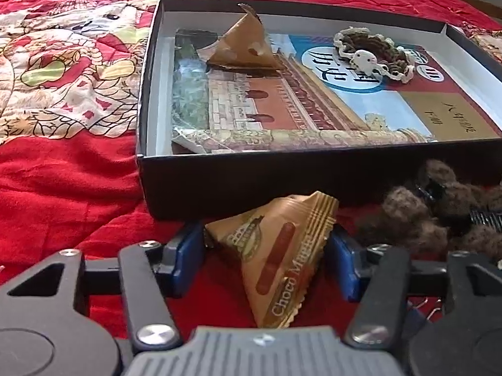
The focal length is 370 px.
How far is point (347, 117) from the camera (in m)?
0.247
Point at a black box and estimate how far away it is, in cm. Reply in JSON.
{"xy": [213, 184], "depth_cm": 15.8}
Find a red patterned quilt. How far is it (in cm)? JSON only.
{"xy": [5, 120], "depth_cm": 20.7}
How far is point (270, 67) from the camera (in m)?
0.275
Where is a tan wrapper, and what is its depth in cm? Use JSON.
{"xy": [278, 240], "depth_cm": 13.2}
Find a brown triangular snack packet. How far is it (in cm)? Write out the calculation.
Position in the image: (243, 49)
Opposite edges: (225, 32), (280, 66)
Apparent size = sqrt((280 - 225)**2 + (66 - 32)**2) = 65 px
True size ~ 4.9 cm
Depth = focal length * true size / apparent size = 370 * 4.9 / 65 = 27.9 cm
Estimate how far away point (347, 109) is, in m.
0.255
